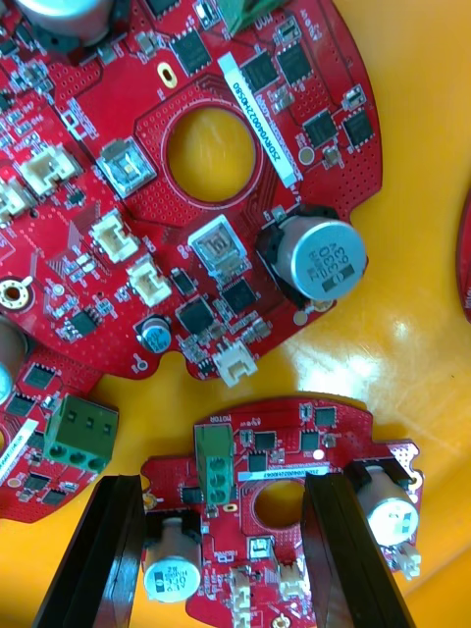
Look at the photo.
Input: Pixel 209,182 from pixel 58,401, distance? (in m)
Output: 0.069 m.
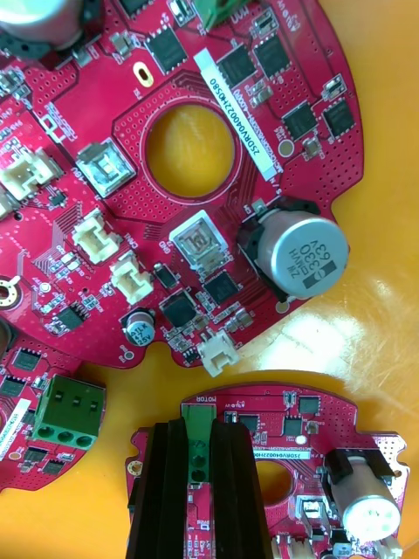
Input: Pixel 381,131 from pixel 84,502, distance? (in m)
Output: 0.150 m.
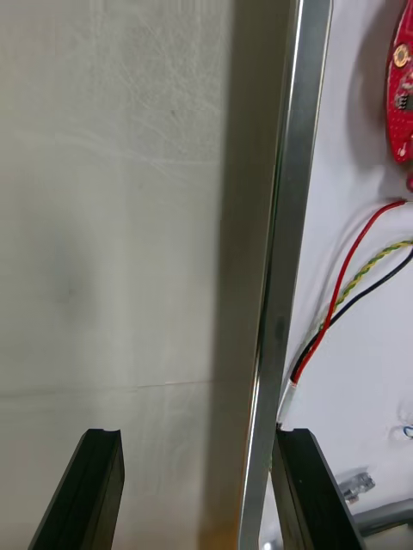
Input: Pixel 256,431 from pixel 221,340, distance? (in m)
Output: 0.039 m.
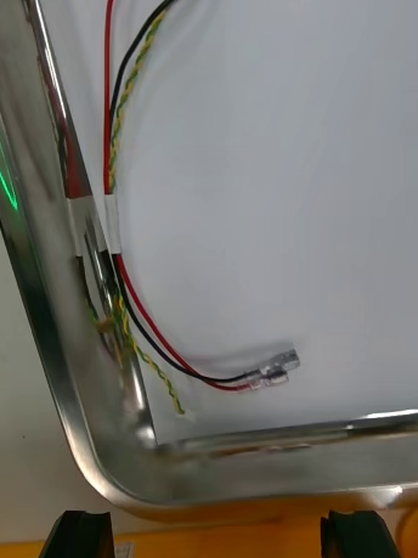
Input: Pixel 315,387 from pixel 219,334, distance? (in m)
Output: 0.047 m.
